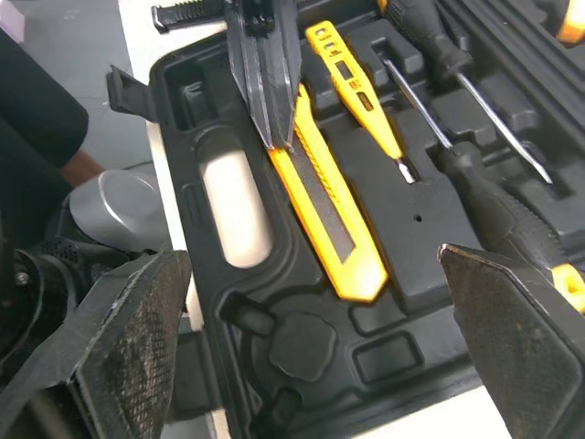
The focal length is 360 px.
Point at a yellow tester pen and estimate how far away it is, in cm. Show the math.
Location: (320, 194)
Opposite edges: (296, 211), (347, 188)
Apparent size = sqrt((347 - 296)^2 + (211 - 188)^2) = 56 px
Actual size: about 2.7 cm
Depth = focal length * actual size / apparent size = 360 * 2.7 / 56 = 17.4 cm
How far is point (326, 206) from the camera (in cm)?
17.2
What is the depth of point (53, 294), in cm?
23.6
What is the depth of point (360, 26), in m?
0.226
